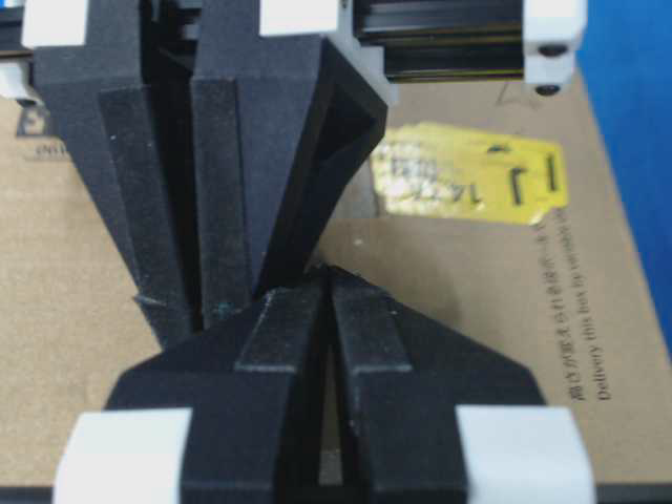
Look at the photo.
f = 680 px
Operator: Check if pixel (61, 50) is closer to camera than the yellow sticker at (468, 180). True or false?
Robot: true
